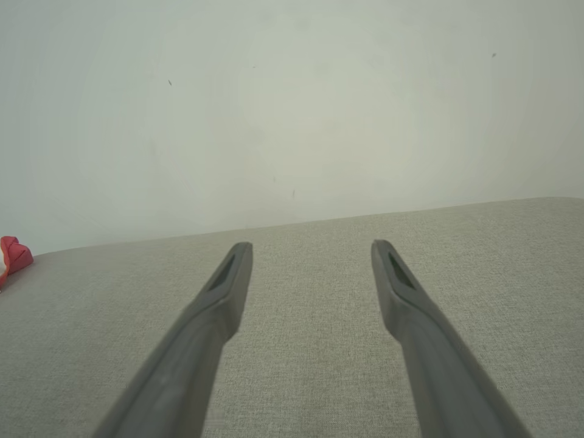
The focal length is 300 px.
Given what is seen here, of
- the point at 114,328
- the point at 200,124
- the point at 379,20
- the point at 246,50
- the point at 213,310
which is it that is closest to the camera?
the point at 213,310

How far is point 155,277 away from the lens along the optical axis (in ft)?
1.28

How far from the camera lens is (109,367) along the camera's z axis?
0.27 metres

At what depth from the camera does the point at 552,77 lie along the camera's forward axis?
18.39 inches

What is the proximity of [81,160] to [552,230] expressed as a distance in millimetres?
852

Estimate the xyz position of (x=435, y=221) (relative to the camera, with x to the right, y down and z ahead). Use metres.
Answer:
(0.197, 0.003, 0.391)

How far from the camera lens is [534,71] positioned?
47.0 centimetres

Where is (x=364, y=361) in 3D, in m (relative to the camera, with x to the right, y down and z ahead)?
(0.055, 0.108, 0.214)

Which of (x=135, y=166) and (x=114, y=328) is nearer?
(x=114, y=328)

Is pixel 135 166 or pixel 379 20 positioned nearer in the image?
pixel 379 20

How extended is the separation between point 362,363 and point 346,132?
44.7cm

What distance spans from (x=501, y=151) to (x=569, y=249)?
0.30 meters

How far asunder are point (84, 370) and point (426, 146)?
58.5cm

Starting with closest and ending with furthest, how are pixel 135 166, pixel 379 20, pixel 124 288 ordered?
1. pixel 124 288
2. pixel 379 20
3. pixel 135 166

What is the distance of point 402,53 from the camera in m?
0.50

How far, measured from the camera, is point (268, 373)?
22.2 cm

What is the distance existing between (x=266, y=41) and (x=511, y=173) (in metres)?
0.51

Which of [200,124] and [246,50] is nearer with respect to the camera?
[246,50]

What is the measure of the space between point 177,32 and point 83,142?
0.31 m

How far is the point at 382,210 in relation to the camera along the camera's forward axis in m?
0.61

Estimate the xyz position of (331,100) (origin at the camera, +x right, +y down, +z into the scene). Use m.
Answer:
(0.074, -0.213, 0.549)

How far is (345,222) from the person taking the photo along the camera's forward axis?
0.44 meters

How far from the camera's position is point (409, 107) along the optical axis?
0.53 metres
